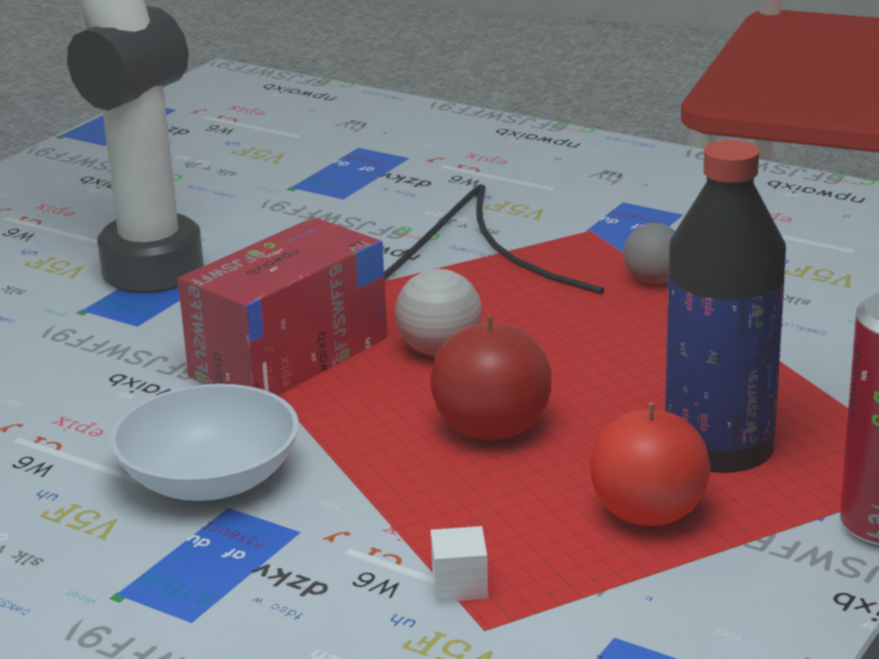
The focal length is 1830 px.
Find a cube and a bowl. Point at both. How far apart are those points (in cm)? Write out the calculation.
Cube: pixel (459, 564), depth ≈ 95.0 cm
Bowl: pixel (205, 440), depth ≈ 110.5 cm
Gap across the image ≈ 16.1 cm
Depth gap = 110.5 - 95.0 = 15.5 cm
Straight-line distance = √(gap across the image² + depth gap²) = √(16.1² + 15.5²) = 22.3 cm
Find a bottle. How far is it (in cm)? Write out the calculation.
Pixel: (726, 312)
Opposite edges: (720, 472), (731, 139)
Size in pixels = √((731 - 720)² + (472 - 139)²) = 333 px
Physical size ≈ 19.4 cm
Distance from the camera = focal length · physical size / size in pixels = 1830 · 19.4 / 333 = 106.6 cm
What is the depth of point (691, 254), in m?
1.01
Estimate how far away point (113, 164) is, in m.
1.28
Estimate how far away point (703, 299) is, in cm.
101.6
